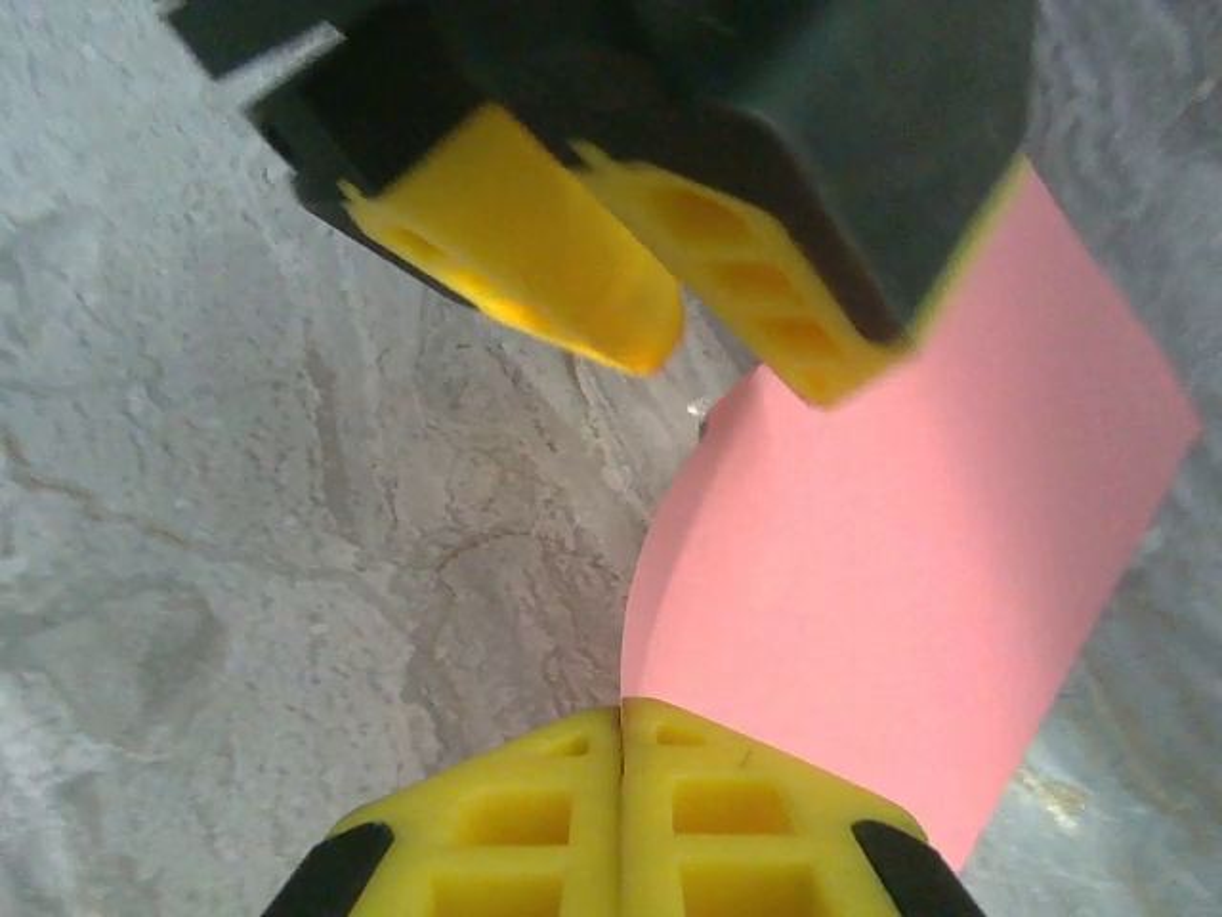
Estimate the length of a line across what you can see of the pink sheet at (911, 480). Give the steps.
True span ≈ 10.1 cm
Endpoints: (740, 386), (1112, 590)
Apparent span = √((1112 − 740)² + (590 − 386)²) = 424 px
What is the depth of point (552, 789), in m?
0.071
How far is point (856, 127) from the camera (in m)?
0.061
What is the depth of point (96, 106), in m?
0.186
